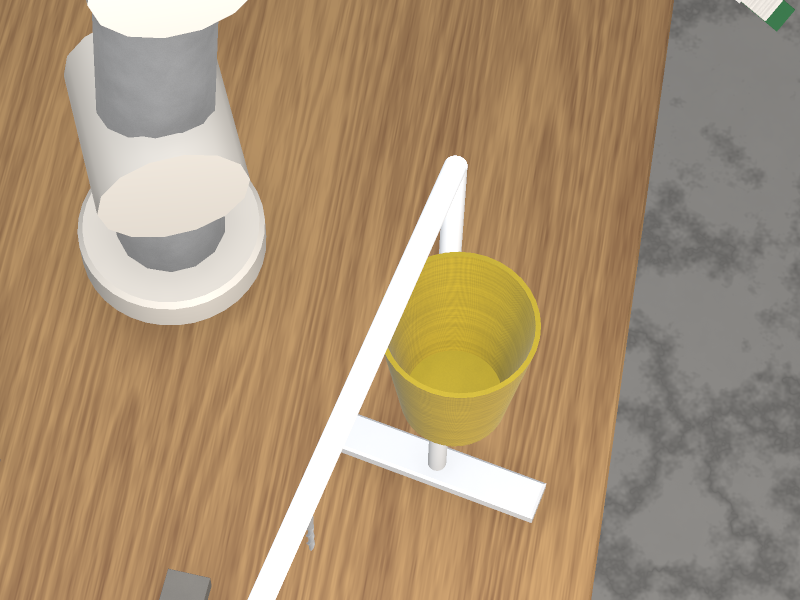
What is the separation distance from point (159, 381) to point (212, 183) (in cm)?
20.1

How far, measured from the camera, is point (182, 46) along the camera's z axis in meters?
1.530

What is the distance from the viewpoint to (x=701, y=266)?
2.870 metres

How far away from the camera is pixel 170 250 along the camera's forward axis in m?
1.763

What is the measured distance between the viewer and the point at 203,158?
5.330ft

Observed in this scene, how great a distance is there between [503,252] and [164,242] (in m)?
0.269

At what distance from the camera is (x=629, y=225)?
1855mm

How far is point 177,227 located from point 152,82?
0.166 m

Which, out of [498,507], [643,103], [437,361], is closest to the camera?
[437,361]

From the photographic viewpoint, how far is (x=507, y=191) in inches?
73.53

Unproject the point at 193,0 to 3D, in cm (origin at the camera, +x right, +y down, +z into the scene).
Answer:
(-12.6, -18.3, 145.7)

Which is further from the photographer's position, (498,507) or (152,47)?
(498,507)

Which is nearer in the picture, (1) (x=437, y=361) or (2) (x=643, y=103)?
(1) (x=437, y=361)

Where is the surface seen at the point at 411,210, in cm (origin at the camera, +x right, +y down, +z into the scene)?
(0.9, -7.0, 185.9)

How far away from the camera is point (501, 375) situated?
1.428 m

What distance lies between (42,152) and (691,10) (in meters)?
1.351

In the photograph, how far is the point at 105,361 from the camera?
70.78 inches
